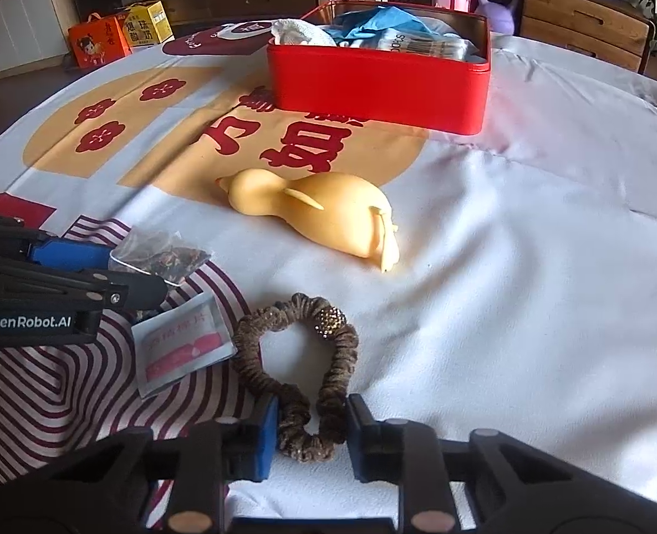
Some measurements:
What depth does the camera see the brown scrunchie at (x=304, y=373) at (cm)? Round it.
Around 18 centimetres.
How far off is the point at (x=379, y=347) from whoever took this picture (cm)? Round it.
The camera is 19 centimetres from the point at (x=379, y=347).
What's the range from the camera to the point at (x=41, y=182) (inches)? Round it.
Around 13 inches.
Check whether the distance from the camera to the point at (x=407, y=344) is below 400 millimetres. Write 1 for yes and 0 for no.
1
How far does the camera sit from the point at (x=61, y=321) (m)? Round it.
Approximately 0.13 metres.
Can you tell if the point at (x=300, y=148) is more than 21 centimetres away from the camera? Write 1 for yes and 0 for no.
1
